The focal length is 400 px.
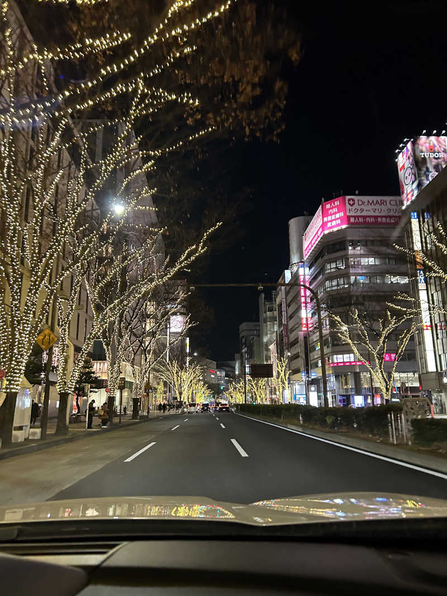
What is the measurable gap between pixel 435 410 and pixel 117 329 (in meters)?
31.1

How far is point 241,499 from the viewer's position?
577cm

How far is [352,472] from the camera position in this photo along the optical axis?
7945 millimetres

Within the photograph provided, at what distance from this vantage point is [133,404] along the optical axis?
3516 centimetres

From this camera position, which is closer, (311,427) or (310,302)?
(311,427)

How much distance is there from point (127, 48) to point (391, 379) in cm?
2419

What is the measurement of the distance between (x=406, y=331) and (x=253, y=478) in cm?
2450

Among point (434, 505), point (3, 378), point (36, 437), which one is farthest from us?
point (36, 437)

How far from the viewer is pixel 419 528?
2266mm

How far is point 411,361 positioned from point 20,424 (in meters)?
59.2

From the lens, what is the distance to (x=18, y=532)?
7.72ft

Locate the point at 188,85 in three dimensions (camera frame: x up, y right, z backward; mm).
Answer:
(5402, -900, -10164)

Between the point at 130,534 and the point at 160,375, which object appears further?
the point at 160,375

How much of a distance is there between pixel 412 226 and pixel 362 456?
3960 centimetres

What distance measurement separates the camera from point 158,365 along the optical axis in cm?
7194

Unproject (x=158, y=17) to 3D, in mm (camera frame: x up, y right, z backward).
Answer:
(5009, -1152, -7152)

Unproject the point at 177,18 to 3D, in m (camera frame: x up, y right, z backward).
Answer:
(5.34, -0.87, -7.66)

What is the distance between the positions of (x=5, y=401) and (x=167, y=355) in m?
66.3

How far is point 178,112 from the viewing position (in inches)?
432

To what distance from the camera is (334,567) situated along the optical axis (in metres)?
1.85

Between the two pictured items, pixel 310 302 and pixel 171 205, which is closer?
pixel 171 205

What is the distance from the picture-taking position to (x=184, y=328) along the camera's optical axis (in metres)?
33.2

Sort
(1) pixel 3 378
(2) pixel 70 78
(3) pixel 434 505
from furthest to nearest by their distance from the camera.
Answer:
(1) pixel 3 378 → (2) pixel 70 78 → (3) pixel 434 505
